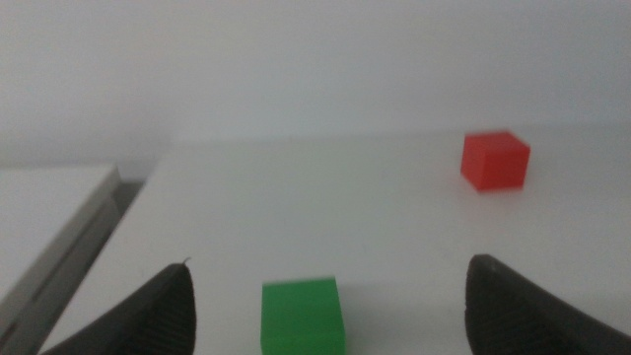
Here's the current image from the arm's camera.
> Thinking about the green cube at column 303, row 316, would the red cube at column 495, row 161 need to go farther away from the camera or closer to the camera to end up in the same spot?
Closer.
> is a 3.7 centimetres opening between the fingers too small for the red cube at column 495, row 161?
Yes.
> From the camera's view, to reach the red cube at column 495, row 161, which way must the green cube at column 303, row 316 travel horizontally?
Right.
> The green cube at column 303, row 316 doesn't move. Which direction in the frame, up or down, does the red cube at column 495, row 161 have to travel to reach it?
Down.
